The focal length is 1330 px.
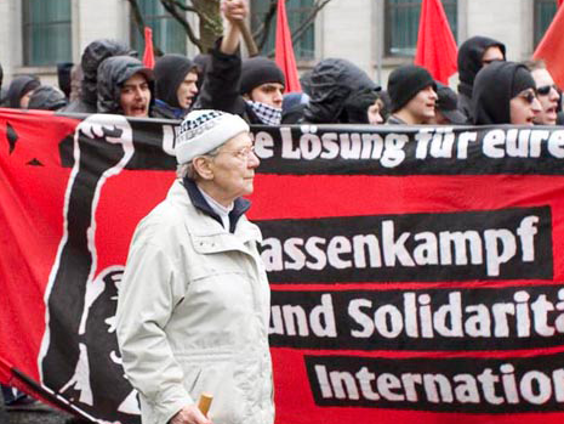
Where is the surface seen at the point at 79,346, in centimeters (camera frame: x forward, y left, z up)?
(598, 92, -61)

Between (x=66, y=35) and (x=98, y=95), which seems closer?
(x=98, y=95)

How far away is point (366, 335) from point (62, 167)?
1663mm

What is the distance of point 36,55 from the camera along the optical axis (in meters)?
25.2

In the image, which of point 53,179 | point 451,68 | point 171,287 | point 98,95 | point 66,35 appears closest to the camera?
point 171,287

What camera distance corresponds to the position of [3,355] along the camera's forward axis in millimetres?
6210

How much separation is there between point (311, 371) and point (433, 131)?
111cm

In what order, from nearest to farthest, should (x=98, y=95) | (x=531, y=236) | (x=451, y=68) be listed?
(x=531, y=236), (x=98, y=95), (x=451, y=68)

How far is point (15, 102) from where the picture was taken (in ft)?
33.2

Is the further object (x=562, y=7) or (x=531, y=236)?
(x=562, y=7)

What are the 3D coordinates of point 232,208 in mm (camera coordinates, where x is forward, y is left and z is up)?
(4241, 159, 12)

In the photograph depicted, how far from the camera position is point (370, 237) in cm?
541

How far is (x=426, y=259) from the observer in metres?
5.29

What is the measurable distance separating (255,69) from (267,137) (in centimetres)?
145

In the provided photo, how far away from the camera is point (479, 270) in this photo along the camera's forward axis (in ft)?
17.1

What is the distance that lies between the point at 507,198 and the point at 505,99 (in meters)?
0.89

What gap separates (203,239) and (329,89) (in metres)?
2.66

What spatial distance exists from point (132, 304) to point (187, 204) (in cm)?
36

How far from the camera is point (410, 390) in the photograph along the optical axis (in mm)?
5359

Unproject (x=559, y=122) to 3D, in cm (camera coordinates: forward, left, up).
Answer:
(771, -159, 51)

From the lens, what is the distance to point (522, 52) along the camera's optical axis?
66.4ft

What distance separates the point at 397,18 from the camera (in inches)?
869

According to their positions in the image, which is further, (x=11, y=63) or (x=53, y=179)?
(x=11, y=63)
